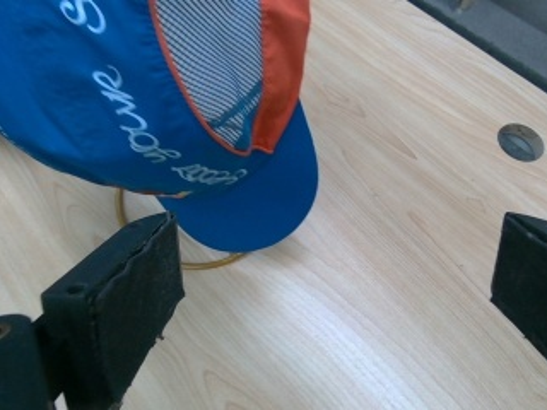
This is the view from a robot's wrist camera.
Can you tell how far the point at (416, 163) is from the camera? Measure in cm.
Close to 36.4 cm.
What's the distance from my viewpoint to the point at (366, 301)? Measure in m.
It's about 0.305 m away.
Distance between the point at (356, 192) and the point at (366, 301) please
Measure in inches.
I get 4.1 in.
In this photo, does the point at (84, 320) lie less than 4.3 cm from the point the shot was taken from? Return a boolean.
False
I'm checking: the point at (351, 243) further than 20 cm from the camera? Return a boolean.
True
